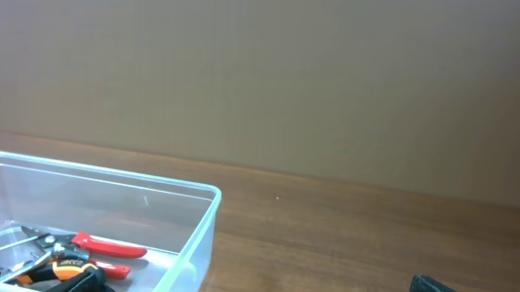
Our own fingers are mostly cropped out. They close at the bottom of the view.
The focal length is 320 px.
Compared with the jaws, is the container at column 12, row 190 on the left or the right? left
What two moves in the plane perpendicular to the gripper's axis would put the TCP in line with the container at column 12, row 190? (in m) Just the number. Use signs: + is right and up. (-0.315, -0.115)
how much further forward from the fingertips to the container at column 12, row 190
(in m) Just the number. 0.283
